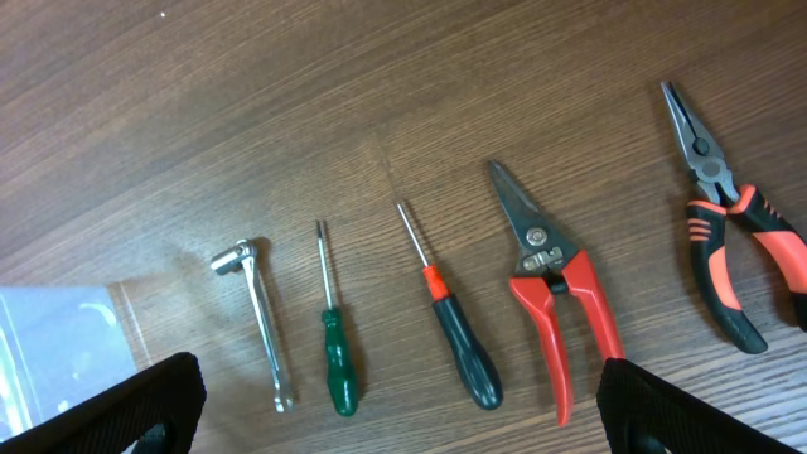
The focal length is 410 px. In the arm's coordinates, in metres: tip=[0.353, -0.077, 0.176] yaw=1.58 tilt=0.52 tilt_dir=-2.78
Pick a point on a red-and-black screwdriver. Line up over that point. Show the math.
Red-and-black screwdriver: pixel (477, 371)
Spot straight below the gripper: (453, 295)
Error right in the picture: about 0.016 m
Error up in the picture: about -0.046 m
Picture right, in the arm's axes = (cos(yaw), sin(yaw)) = (cos(1.58), sin(1.58)) = (-0.009, 1.000)
Picture up, in the arm's axes = (-sin(yaw), cos(yaw)) = (-1.000, -0.009)
Move = error right * picture right + error up * picture up = 0.016 * (-0.009, 1.000) + (-0.046) * (-1.000, -0.009) = (0.046, 0.016) m
Goal = tip + move = (0.353, -0.077) + (0.046, 0.016) = (0.399, -0.061) m
Distance to move = sqrt(0.046^2 + 0.016^2) = 0.049 m
Lined up already (within 0.02 m)? 0.049 >= 0.02, so no
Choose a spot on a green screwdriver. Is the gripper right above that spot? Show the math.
Green screwdriver: pixel (343, 380)
Spot straight below the gripper: (453, 295)
Error right in the picture: about -0.074 m
Error up in the picture: about -0.059 m
Picture right, in the arm's axes = (cos(yaw), sin(yaw)) = (cos(1.58), sin(1.58)) = (-0.009, 1.000)
Picture up, in the arm's axes = (-sin(yaw), cos(yaw)) = (-1.000, -0.009)
Move = error right * picture right + error up * picture up = -0.074 * (-0.009, 1.000) + (-0.059) * (-1.000, -0.009) = (0.060, -0.073) m
Goal = tip + move = (0.353, -0.077) + (0.060, -0.073) = (0.413, -0.150) m
Distance to move = sqrt(0.060^2 + (-0.073)^2) = 0.094 m
Lined up (within 0.02 m)? 0.094 >= 0.02, so no
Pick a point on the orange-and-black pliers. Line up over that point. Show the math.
Orange-and-black pliers: pixel (552, 265)
Spot straight below the gripper: (453, 295)
Error right in the picture: about 0.063 m
Error up in the picture: about 0.020 m
Picture right, in the arm's axes = (cos(yaw), sin(yaw)) = (cos(1.58), sin(1.58)) = (-0.009, 1.000)
Picture up, in the arm's axes = (-sin(yaw), cos(yaw)) = (-1.000, -0.009)
Move = error right * picture right + error up * picture up = 0.063 * (-0.009, 1.000) + 0.020 * (-1.000, -0.009) = (-0.021, 0.063) m
Goal = tip + move = (0.353, -0.077) + (-0.021, 0.063) = (0.332, -0.014) m
Distance to move = sqrt((-0.021)^2 + 0.063^2) = 0.066 m
Lined up already (within 0.02 m)? 0.066 >= 0.02, so no
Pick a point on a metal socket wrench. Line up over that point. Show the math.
Metal socket wrench: pixel (236, 257)
Spot straight below the gripper: (453, 295)
Error right in the picture: about -0.161 m
Error up in the picture: about 0.022 m
Picture right, in the arm's axes = (cos(yaw), sin(yaw)) = (cos(1.58), sin(1.58)) = (-0.009, 1.000)
Picture up, in the arm's axes = (-sin(yaw), cos(yaw)) = (-1.000, -0.009)
Move = error right * picture right + error up * picture up = -0.161 * (-0.009, 1.000) + 0.022 * (-1.000, -0.009) = (-0.021, -0.161) m
Goal = tip + move = (0.353, -0.077) + (-0.021, -0.161) = (0.332, -0.238) m
Distance to move = sqrt((-0.021)^2 + (-0.161)^2) = 0.162 m
Lined up already (within 0.02 m)? 0.162 >= 0.02, so no
